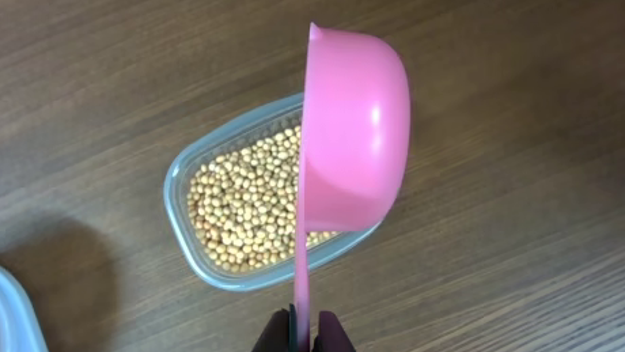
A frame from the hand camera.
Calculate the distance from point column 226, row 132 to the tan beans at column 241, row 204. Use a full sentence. A straight line from point column 226, row 132 to the tan beans at column 241, row 204 would be 56 millimetres long.
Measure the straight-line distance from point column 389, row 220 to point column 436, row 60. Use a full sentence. The actual distance between point column 389, row 220 and point column 436, row 60 is close to 153 millimetres.
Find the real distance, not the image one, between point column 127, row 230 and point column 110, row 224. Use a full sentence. The estimated distance from point column 110, row 224 to point column 127, row 230 is 16 millimetres.
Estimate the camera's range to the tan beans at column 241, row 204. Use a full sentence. As far as I can tell, the tan beans at column 241, row 204 are 335 millimetres from the camera.
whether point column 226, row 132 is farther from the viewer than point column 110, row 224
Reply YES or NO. NO
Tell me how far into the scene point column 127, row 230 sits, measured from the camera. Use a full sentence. The distance between the camera and point column 127, row 230 comes out to 393 millimetres.
